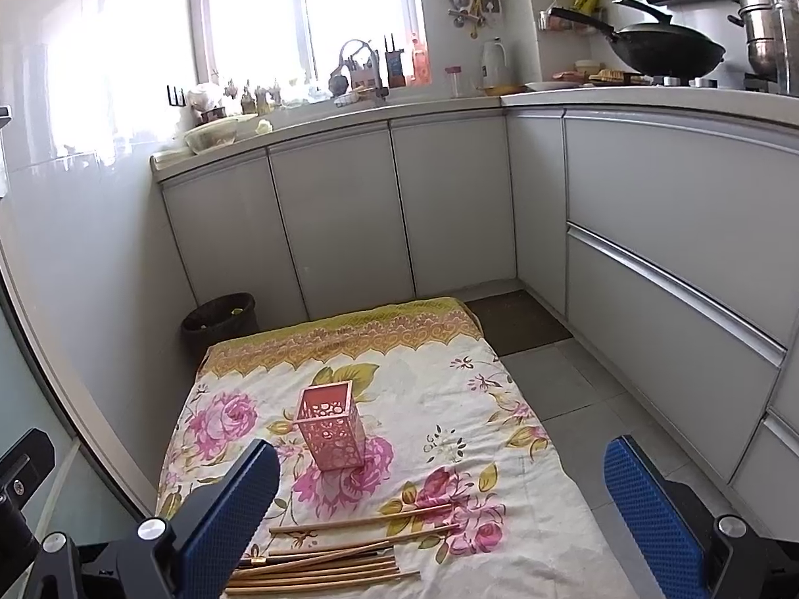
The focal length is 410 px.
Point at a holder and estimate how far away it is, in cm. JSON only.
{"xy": [330, 436], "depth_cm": 51.2}
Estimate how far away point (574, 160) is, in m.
0.95
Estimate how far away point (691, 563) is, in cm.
6.3
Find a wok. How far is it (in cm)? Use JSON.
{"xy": [667, 50], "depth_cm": 69.4}
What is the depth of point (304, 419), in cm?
51.2
